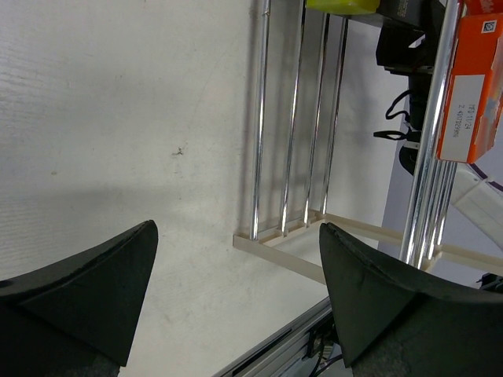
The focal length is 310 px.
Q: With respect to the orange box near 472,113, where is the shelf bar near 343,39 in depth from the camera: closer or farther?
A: farther
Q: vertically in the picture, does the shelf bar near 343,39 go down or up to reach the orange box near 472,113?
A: down
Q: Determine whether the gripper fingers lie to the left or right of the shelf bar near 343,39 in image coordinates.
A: left
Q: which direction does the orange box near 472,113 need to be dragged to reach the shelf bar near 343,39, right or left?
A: left
